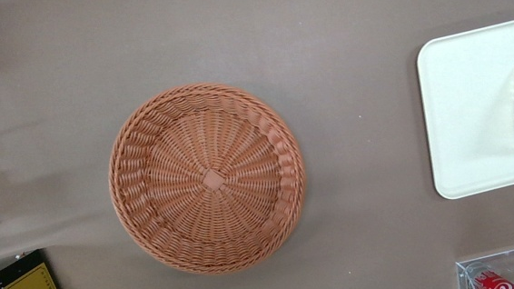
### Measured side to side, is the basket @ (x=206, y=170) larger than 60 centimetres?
no

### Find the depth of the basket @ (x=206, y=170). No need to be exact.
57 centimetres

